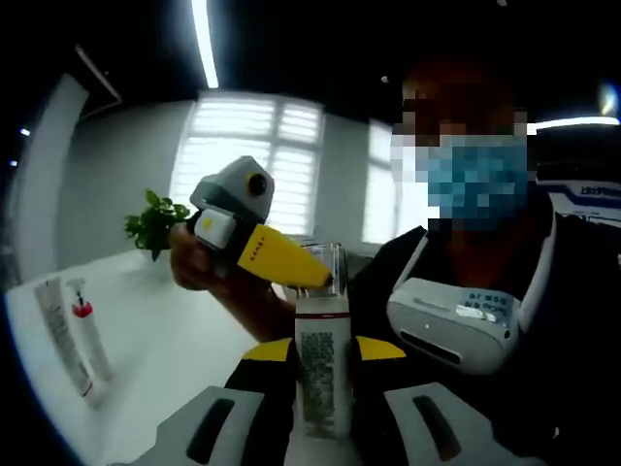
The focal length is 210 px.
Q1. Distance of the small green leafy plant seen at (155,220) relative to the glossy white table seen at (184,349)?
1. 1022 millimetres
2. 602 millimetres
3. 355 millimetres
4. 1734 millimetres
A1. 2. 602 millimetres

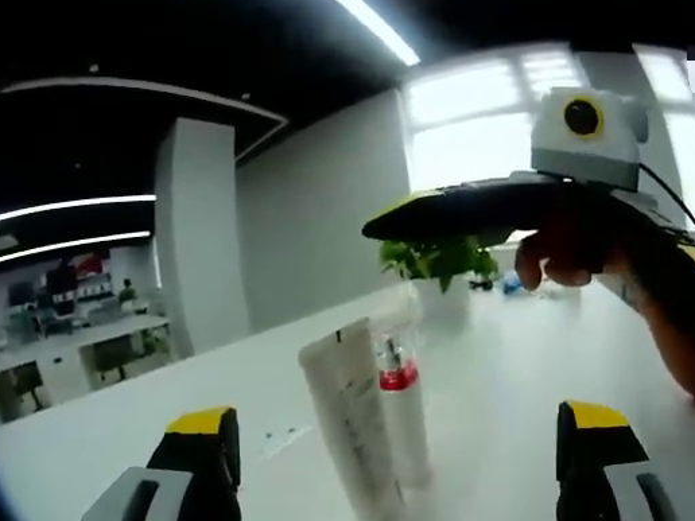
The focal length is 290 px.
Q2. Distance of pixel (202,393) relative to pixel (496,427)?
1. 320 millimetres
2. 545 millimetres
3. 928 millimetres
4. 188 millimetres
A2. 2. 545 millimetres

